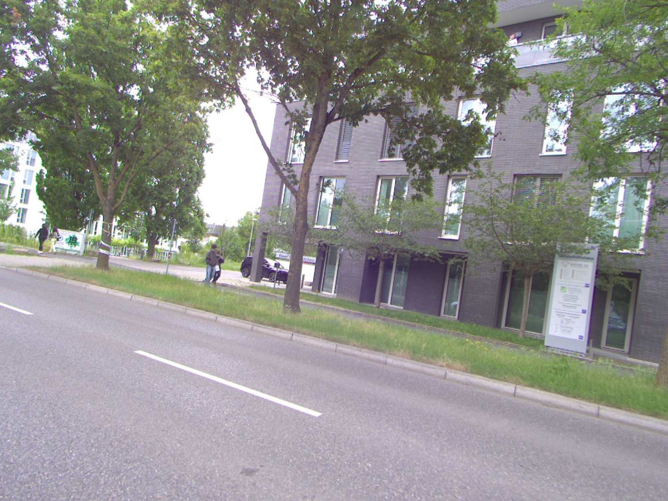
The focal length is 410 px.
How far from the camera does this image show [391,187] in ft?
71.6

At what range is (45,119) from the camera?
15.3 m

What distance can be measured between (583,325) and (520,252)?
267cm

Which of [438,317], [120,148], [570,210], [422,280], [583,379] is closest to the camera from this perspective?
[583,379]

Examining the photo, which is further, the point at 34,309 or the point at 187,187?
the point at 187,187

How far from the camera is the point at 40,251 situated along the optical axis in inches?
920

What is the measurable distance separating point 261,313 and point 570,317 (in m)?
8.69

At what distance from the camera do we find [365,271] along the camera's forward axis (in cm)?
2043

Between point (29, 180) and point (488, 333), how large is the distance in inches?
3507

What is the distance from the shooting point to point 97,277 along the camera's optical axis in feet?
41.2

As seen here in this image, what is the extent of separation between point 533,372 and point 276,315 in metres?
5.42

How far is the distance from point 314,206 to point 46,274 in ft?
42.9

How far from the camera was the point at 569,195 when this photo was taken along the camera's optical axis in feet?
48.2

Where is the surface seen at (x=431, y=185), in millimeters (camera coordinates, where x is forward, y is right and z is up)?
(10838, 2506, 1593)

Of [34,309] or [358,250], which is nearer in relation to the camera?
[34,309]

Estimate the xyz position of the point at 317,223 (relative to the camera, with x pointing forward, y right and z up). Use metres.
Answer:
(19.84, -0.83, 1.24)

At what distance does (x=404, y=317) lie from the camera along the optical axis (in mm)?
14407

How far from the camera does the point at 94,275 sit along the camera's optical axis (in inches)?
504

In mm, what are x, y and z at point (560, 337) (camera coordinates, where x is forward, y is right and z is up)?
(12001, 6400, -2389)

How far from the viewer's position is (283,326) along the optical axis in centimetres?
841

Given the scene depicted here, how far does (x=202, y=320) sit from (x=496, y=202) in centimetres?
1075

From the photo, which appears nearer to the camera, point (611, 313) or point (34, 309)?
point (34, 309)

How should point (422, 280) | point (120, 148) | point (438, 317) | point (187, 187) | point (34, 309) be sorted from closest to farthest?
point (34, 309), point (438, 317), point (120, 148), point (422, 280), point (187, 187)
